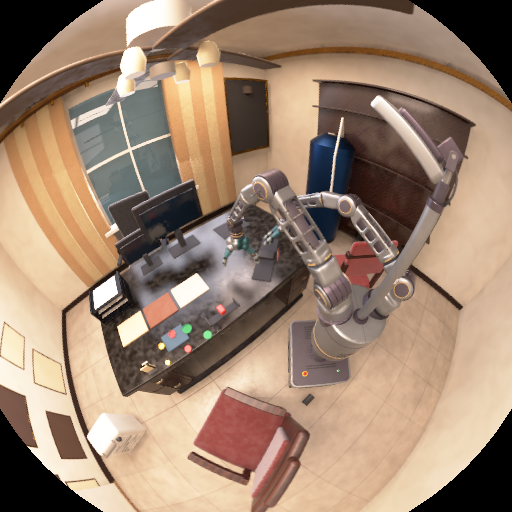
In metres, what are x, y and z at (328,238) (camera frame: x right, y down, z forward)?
(1.118, -0.270, 2.607)

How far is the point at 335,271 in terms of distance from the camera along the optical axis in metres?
0.620

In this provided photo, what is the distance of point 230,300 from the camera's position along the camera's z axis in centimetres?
122.1

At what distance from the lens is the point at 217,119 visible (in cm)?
208.2

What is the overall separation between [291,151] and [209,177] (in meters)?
1.594

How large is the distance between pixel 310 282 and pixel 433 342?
203.4 cm

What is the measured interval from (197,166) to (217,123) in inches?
29.11

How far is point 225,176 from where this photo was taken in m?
2.797

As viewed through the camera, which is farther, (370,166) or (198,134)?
(198,134)

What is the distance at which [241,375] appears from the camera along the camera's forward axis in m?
1.482

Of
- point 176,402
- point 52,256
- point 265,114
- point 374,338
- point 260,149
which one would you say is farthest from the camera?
point 260,149

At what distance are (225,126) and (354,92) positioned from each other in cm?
191.6

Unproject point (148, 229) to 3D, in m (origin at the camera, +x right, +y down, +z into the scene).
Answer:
(-0.885, -0.218, 1.286)

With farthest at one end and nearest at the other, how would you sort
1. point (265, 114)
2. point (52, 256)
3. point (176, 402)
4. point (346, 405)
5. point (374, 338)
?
1. point (265, 114)
2. point (52, 256)
3. point (176, 402)
4. point (346, 405)
5. point (374, 338)

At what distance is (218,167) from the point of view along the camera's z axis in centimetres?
260.4

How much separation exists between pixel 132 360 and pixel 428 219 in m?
1.648

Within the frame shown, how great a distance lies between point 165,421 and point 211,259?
5.751 feet

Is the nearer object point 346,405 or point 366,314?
point 366,314

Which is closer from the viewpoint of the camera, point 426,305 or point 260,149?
point 426,305

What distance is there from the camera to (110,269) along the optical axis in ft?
7.032

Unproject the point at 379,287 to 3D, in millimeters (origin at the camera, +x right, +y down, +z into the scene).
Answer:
(483, 123, 580)

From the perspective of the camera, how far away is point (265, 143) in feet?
9.759

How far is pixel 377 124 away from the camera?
4.550ft
